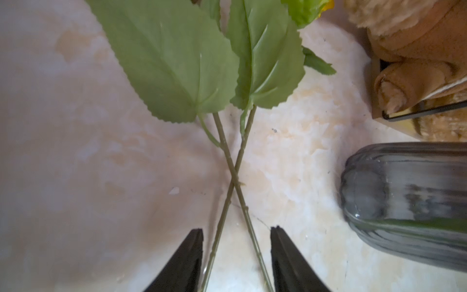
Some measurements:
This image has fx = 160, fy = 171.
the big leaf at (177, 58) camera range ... 0.096 metres.
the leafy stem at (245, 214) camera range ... 0.130 metres.
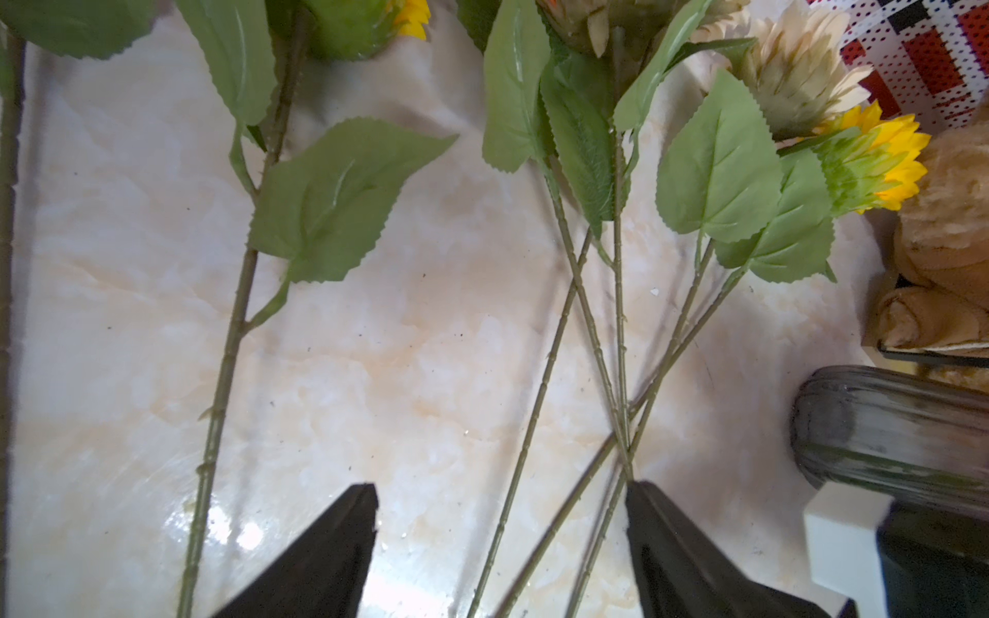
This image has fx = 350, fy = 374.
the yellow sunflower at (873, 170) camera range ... 0.237 metres.
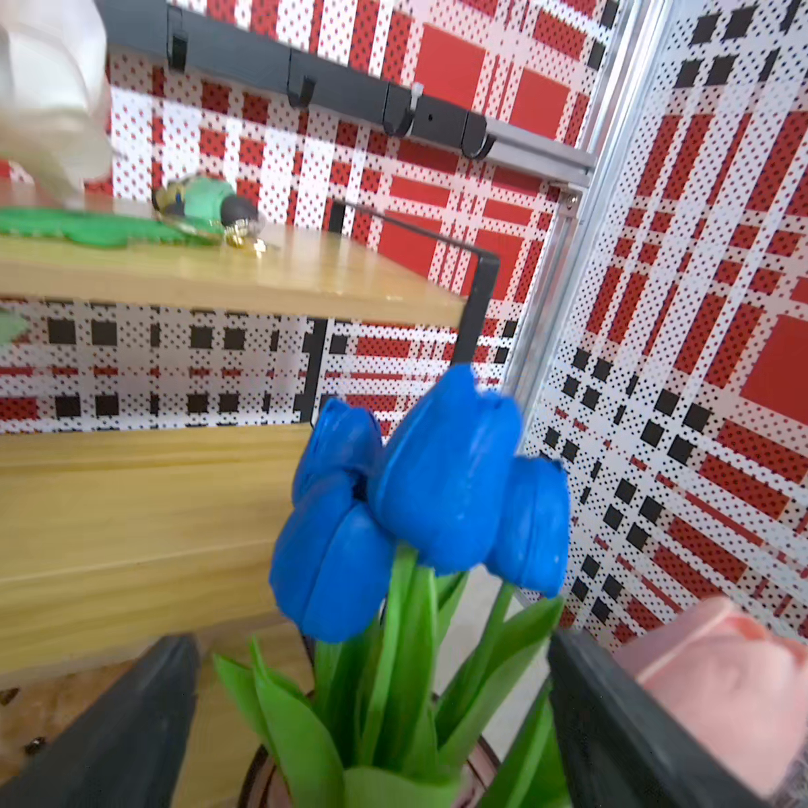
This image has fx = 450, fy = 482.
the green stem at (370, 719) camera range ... 0.136 metres.
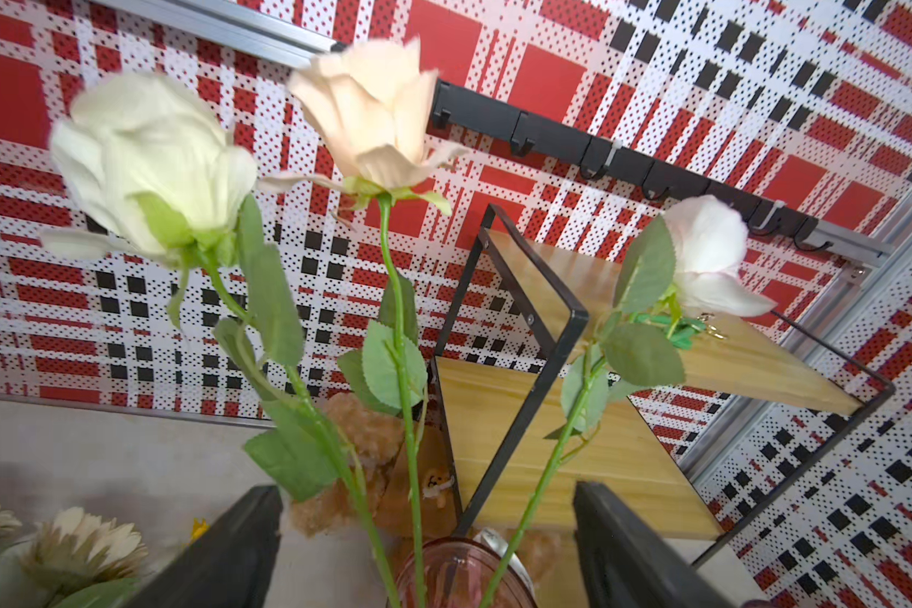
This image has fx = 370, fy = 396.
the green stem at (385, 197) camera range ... 0.172 metres.
